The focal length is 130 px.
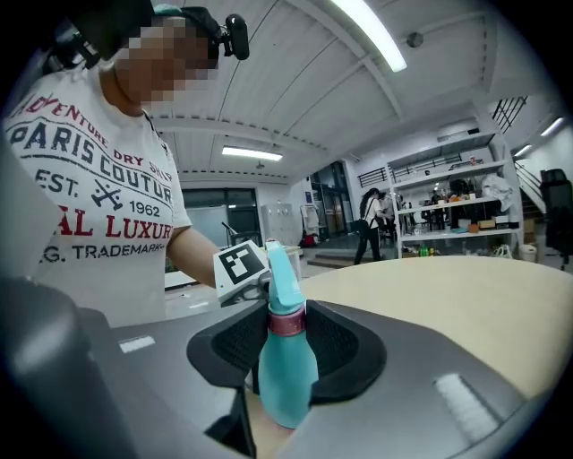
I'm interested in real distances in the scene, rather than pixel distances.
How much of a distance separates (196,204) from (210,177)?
917 mm

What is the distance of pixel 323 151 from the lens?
313.9 cm

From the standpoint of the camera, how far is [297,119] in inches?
80.18

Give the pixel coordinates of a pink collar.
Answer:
(286, 324)

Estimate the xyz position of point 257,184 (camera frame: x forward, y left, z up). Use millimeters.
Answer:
(4187, 965, 1569)

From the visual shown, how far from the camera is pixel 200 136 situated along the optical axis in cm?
190.3

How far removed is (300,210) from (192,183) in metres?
3.619

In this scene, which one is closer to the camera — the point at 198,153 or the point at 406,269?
the point at 406,269

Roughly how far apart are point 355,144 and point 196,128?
3156 mm

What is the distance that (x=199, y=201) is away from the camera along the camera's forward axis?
3.538 m

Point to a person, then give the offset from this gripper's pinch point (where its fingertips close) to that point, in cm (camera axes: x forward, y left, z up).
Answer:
(370, 224), offset (192.1, -137.7, 18.7)

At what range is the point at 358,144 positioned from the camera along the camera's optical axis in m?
2.543

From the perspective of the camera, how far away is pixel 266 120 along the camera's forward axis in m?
1.948

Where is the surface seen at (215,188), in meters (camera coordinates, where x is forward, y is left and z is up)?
(3.798, 2.225, 1.362)

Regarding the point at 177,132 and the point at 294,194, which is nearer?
the point at 177,132

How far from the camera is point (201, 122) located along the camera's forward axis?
1555mm

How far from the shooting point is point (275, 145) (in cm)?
273.8

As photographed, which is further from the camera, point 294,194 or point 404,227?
point 294,194

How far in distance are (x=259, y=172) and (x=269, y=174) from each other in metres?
0.402
